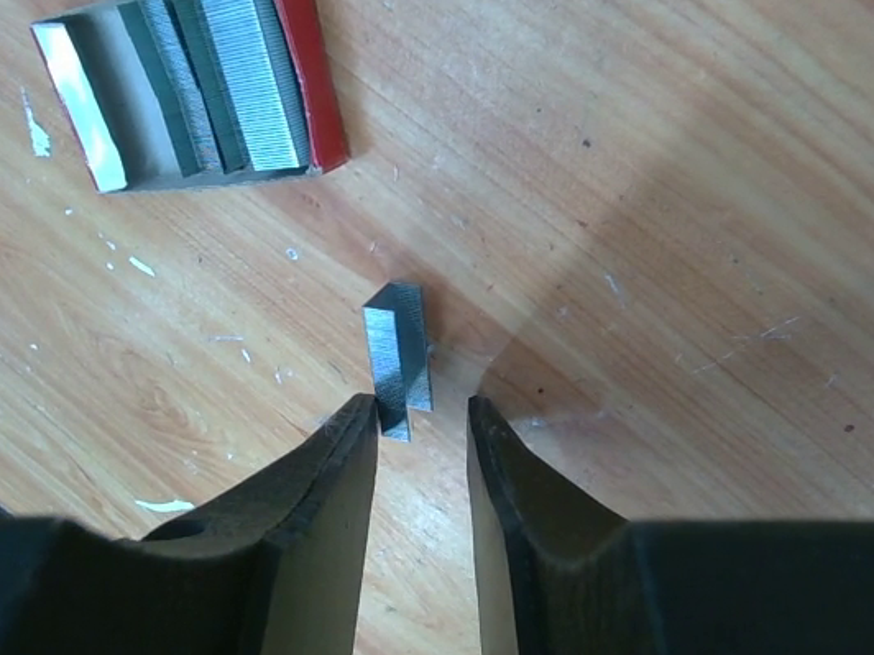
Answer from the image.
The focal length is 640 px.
Q: What's the horizontal offset of the short silvery-grey staple strip located at (396,338) from the tool tip in this view in mm? Format: JSON Positive means right.
A: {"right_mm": -5}
Q: The short silvery-grey staple strip located at (396,338) — how far ahead of the fingertips along the approach axis in mm? Format: JSON
A: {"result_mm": 7}
